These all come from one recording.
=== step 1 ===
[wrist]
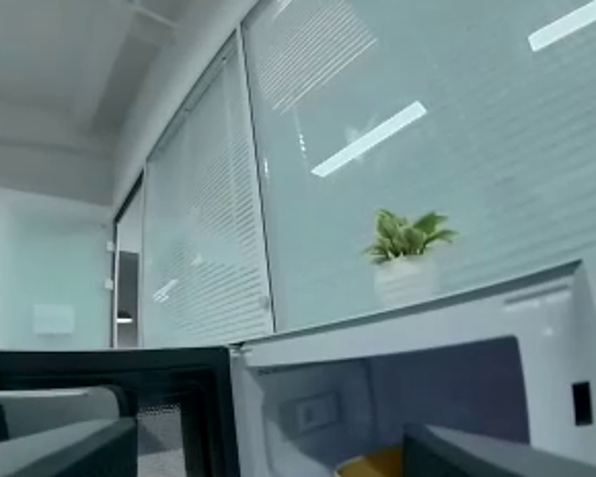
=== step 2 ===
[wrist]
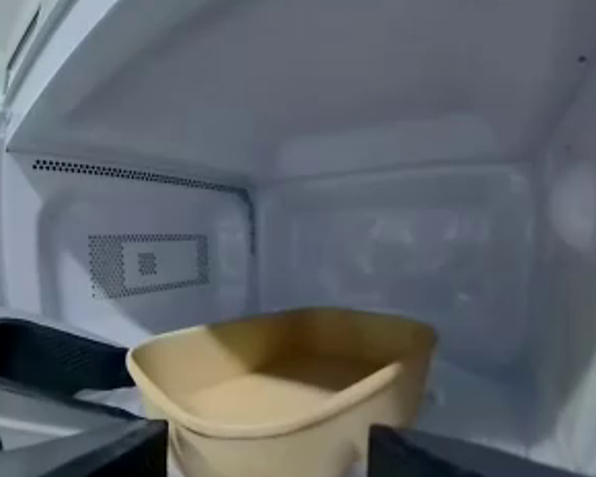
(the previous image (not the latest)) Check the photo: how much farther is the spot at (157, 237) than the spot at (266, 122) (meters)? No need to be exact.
0.58 metres.

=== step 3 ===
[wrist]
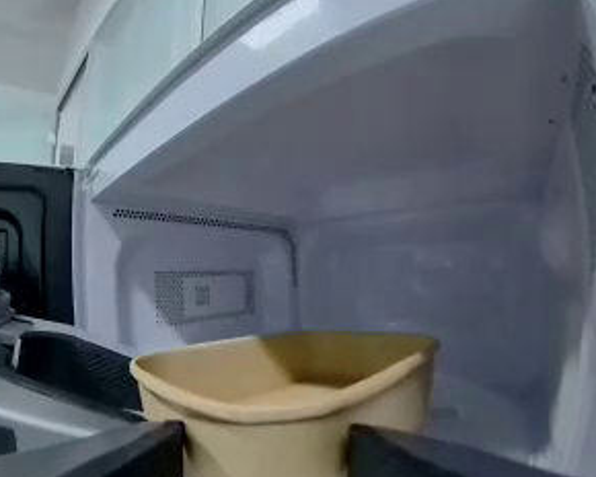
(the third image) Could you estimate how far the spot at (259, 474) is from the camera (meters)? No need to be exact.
Roughly 0.08 metres from the viewpoint.

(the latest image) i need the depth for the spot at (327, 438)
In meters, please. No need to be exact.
Looks like 0.08 metres.

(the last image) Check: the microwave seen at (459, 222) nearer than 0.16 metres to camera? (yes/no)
No

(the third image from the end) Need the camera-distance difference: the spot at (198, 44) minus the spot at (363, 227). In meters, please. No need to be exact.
Depth difference is 0.92 metres.

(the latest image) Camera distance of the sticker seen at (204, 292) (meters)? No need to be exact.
I'd say 0.32 metres.

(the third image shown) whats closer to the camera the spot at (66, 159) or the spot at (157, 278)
The spot at (157, 278).

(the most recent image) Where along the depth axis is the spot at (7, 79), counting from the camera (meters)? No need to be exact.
I'd say 1.66 metres.

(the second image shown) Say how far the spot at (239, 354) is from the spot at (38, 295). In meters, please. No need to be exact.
roughly 0.14 metres

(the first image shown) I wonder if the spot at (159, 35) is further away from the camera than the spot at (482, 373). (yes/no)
Yes

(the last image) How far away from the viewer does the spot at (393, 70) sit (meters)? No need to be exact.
Roughly 0.09 metres from the viewpoint.

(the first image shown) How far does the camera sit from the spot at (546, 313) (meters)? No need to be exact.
Roughly 0.15 metres.

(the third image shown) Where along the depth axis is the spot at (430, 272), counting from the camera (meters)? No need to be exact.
Its depth is about 0.31 metres.

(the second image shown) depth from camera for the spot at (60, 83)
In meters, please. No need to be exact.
It's 0.10 metres away.

